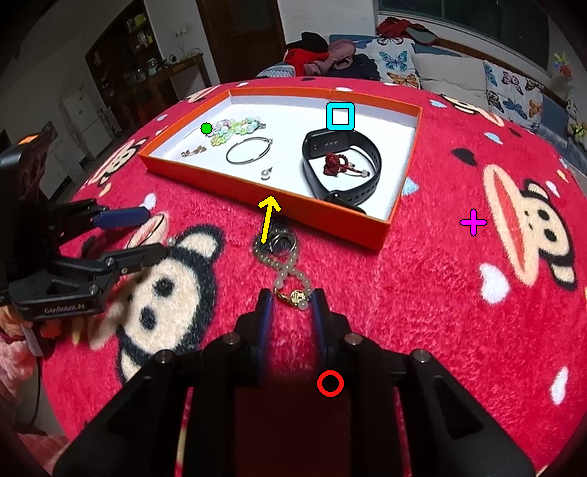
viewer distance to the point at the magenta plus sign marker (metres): 0.138
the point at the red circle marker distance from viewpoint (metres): 0.066
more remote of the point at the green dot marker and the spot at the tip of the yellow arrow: point at the green dot marker
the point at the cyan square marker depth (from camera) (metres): 0.242
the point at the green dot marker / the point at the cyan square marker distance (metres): 0.191
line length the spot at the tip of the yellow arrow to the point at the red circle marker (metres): 0.115
